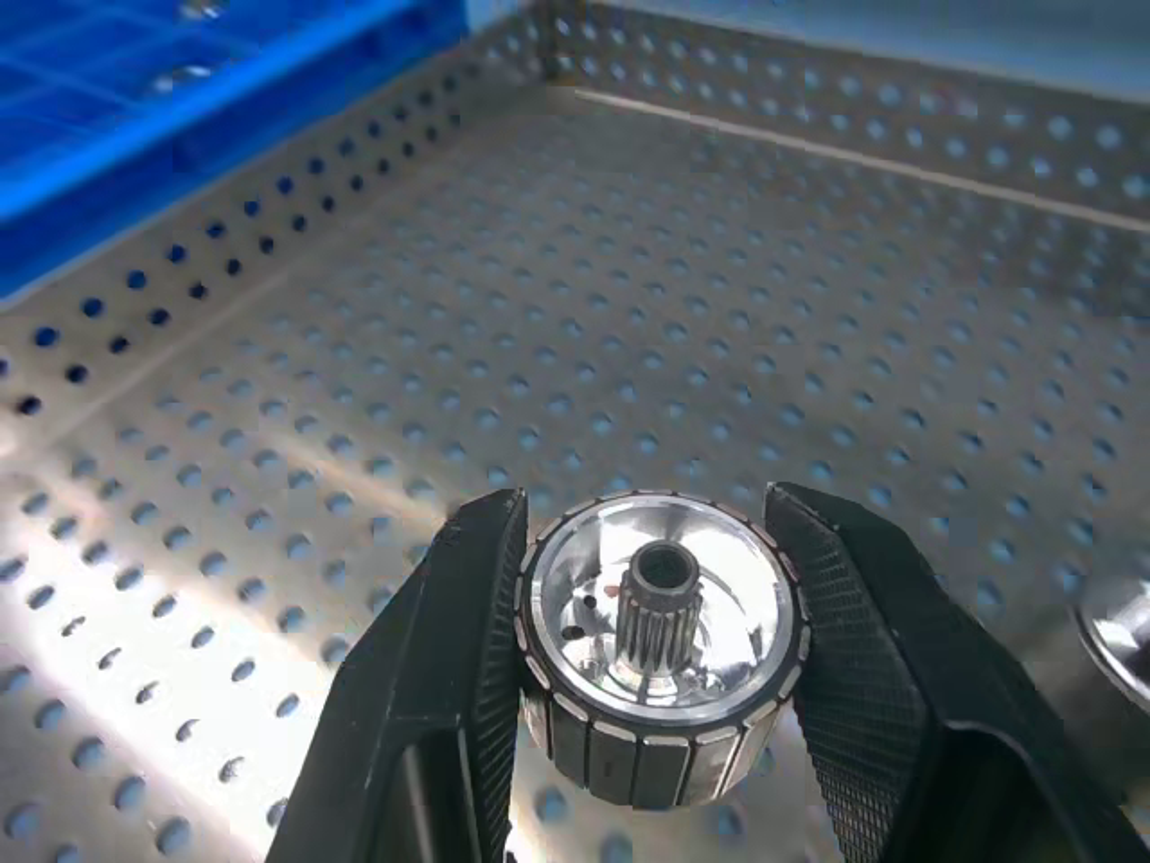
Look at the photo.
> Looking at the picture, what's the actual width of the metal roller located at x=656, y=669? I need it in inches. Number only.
1.2
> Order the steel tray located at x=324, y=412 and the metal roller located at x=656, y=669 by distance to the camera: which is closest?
metal roller
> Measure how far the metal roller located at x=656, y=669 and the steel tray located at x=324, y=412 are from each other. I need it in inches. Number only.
7.1
